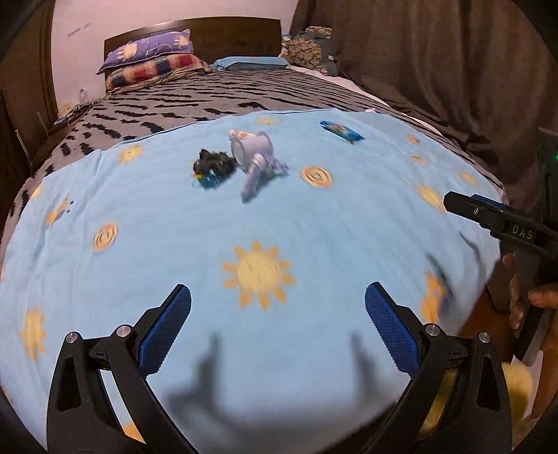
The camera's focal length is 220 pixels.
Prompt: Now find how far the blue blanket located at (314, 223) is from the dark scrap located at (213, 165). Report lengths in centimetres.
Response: 15.3

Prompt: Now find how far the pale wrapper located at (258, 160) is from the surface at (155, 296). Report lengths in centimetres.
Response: 18.8

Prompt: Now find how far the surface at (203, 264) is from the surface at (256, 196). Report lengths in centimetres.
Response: 10.8

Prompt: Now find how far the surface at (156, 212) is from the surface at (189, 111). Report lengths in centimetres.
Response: 42.2

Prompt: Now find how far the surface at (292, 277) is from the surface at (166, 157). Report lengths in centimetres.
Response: 28.8

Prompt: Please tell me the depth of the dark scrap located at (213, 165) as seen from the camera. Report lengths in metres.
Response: 0.269

